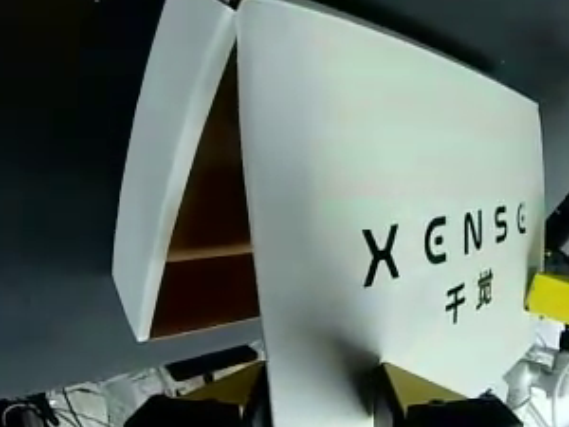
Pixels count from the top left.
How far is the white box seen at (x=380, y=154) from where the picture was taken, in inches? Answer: 4.2 in.
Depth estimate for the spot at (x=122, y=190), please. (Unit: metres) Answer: 0.149 m.
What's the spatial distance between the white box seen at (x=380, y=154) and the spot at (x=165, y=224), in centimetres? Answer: 6.7 cm.
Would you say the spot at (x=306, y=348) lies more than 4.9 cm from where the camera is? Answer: Yes.
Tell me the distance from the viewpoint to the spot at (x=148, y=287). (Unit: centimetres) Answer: 13.8 cm.
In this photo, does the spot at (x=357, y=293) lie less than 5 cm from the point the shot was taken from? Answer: No.
